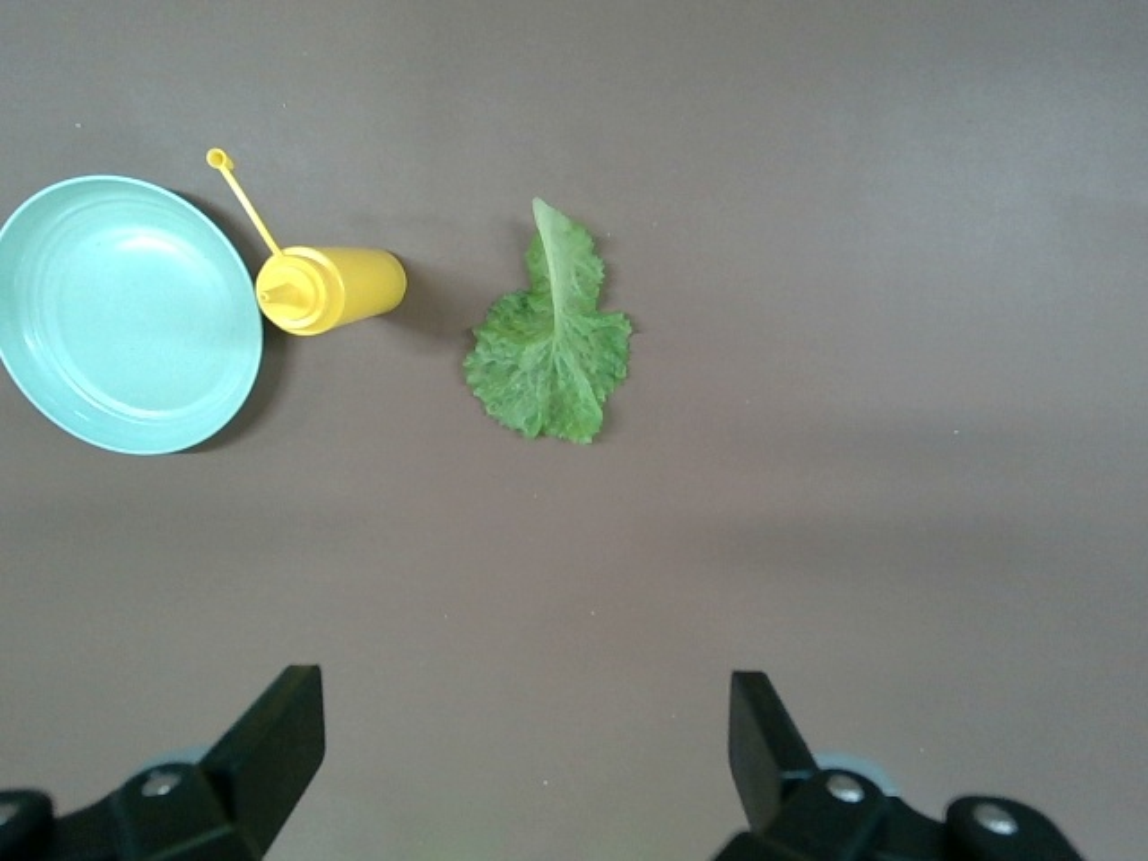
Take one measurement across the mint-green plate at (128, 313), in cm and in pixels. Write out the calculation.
Physical span ~ 19.8 cm
Edge pixels: (131, 178), (131, 452)
Apparent span = 452 - 178 = 274 px
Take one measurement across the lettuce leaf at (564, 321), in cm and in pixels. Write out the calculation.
Physical span ~ 14.3 cm
Edge pixels: (514, 430), (596, 252)
Apparent span = sqrt((596 - 514)**2 + (430 - 252)**2) = 196 px
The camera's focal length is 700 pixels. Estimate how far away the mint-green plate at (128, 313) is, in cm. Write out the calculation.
Depth = focal length * physical span / apparent span = 700 * 19.8 / 274 = 50.6 cm
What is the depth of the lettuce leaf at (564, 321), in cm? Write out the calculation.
Depth = focal length * physical span / apparent span = 700 * 14.3 / 196 = 51.1 cm
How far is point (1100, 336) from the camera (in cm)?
50.5
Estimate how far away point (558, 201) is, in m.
0.492
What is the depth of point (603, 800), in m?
0.614
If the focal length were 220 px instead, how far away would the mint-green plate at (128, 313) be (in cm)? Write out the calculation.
Depth = focal length * physical span / apparent span = 220 * 19.8 / 274 = 15.9 cm
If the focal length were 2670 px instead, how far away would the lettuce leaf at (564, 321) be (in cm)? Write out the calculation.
Depth = focal length * physical span / apparent span = 2670 * 14.3 / 196 = 194.8 cm
